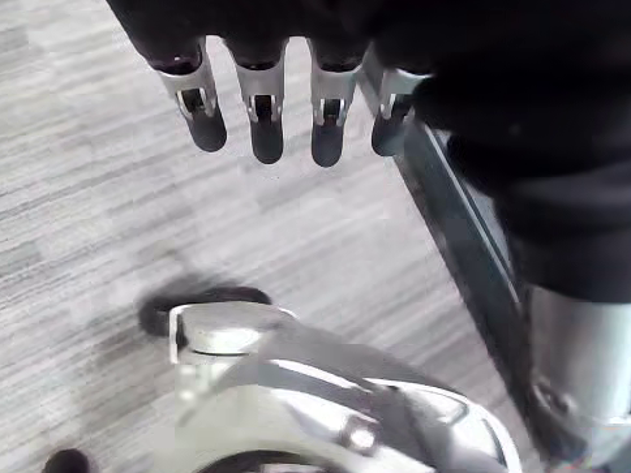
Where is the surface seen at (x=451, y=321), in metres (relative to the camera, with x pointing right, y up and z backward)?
(0.236, -0.147, -0.684)

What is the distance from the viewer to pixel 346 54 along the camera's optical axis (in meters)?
0.107

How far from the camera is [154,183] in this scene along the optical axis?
617mm

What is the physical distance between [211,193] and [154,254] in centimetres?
13.0

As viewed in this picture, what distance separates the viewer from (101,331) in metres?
0.559

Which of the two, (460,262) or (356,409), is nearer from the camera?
(356,409)

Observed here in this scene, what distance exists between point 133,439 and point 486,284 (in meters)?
0.575

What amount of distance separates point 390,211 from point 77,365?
53.8 centimetres

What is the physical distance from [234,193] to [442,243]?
374 millimetres

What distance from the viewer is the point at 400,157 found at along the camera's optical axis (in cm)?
72.4

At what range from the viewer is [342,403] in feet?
0.655

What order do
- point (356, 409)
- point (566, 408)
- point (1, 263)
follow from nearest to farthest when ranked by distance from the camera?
point (566, 408) → point (356, 409) → point (1, 263)

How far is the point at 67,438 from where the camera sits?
20.67 inches

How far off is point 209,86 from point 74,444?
1.941 feet

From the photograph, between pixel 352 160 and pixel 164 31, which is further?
pixel 352 160

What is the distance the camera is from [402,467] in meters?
0.163

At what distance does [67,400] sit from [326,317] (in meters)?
0.386

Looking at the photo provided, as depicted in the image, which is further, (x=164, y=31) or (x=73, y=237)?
(x=73, y=237)

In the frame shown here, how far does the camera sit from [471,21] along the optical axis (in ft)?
0.182

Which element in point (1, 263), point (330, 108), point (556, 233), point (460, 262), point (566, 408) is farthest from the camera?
point (460, 262)

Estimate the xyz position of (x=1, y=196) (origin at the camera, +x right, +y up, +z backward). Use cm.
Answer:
(-44.8, 5.7, -56.4)

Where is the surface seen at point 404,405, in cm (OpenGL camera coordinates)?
(4.7, -9.0, -20.7)

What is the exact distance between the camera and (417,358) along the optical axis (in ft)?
2.154
